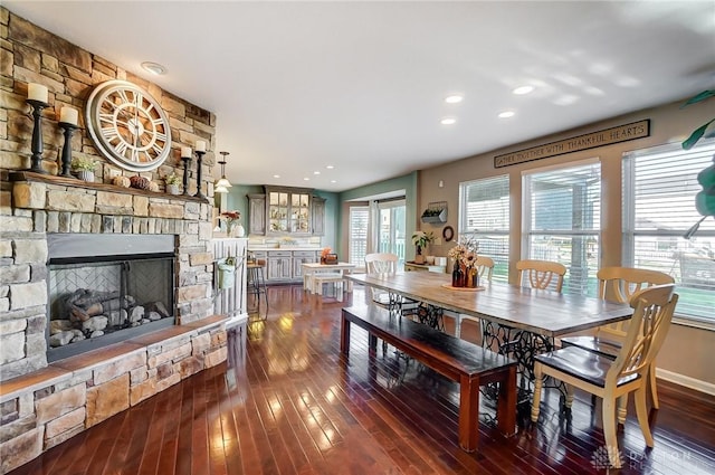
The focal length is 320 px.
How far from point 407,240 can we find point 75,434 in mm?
5456

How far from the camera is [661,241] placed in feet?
10.1

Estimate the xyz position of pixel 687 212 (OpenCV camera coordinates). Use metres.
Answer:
(2.99, -0.22, 2.90)

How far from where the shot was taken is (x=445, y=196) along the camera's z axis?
561cm

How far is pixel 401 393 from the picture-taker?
258 cm

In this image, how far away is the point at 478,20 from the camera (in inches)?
74.5

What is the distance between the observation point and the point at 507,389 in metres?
2.07

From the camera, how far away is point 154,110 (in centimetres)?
278

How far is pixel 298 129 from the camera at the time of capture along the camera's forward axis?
12.9 feet

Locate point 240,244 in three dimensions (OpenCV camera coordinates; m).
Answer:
(-1.63, 0.09, 4.49)

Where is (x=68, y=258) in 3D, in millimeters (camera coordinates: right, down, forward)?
(-1961, 144, 2178)

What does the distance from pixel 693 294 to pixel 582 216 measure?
47.7 inches

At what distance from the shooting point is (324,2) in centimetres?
176

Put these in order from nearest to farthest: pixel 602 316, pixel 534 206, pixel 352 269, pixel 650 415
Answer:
pixel 602 316 < pixel 650 415 < pixel 534 206 < pixel 352 269

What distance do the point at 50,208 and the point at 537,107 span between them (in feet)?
13.1

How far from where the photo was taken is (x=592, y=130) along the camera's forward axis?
11.6ft

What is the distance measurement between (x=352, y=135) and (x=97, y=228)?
288 cm

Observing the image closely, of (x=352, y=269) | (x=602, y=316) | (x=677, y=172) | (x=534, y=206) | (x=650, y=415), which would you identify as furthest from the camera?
(x=352, y=269)

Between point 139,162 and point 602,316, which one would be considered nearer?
point 602,316

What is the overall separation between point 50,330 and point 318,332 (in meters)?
2.62

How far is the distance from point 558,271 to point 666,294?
4.24 feet

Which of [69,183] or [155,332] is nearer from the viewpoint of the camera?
[69,183]

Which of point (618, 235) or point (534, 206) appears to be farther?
point (534, 206)
